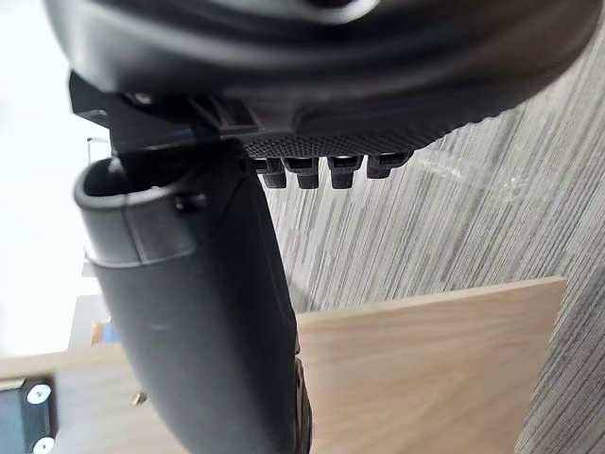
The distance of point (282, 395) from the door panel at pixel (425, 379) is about twenty-seven centimetres.
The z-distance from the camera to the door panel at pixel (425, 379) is twenty-nine centimetres.
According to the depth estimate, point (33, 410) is eleven centimetres from the camera.
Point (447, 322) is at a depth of twenty-seven centimetres.
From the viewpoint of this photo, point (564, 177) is fifty-eight centimetres away.
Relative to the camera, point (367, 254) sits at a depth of one hundred five centimetres.
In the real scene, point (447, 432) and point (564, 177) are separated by fifty-five centimetres, point to point.
